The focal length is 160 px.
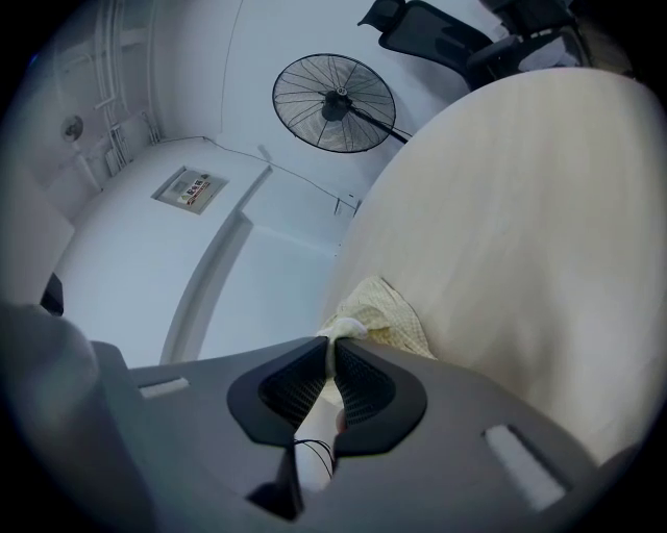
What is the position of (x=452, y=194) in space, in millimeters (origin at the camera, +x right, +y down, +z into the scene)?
(191, -106, 208)

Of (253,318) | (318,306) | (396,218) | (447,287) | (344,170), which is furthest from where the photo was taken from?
(344,170)

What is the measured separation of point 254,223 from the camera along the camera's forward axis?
3.877 feet

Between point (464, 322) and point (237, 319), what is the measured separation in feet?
3.580

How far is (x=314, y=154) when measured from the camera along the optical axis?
1307 millimetres

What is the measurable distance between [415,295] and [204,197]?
1.477 metres

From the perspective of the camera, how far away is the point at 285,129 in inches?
45.06

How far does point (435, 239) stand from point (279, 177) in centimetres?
156.6

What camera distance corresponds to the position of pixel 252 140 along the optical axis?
4.001 ft

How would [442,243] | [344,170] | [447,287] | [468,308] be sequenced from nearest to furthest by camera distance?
1. [468,308]
2. [447,287]
3. [442,243]
4. [344,170]

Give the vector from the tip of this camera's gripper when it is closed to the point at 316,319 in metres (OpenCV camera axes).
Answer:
(-0.121, 0.369, 0.964)

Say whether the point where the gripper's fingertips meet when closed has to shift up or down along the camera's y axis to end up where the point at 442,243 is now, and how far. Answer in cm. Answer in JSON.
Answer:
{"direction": "up", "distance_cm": 7.8}

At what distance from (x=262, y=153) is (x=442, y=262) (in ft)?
5.830

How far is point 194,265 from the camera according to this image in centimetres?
75.7

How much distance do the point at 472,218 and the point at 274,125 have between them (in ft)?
5.452

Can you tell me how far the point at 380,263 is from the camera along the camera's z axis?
13.80 inches

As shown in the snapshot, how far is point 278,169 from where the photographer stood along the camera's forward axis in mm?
1424

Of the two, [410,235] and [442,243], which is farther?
[410,235]

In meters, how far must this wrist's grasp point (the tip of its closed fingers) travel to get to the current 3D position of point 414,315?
0.162

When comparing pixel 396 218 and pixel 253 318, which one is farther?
pixel 253 318

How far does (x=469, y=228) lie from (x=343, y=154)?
1.452 meters

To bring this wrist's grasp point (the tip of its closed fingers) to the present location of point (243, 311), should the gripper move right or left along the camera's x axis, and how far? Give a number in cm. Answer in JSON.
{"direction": "left", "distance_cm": 57.6}

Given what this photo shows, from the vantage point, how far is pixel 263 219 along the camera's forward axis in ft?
3.898

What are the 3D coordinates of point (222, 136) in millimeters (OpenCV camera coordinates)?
(-1160, -1275, 1174)

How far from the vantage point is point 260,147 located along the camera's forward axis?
1.274m

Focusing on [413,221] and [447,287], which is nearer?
[447,287]

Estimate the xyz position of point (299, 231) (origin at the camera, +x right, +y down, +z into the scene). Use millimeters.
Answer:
(-290, -234, 1285)
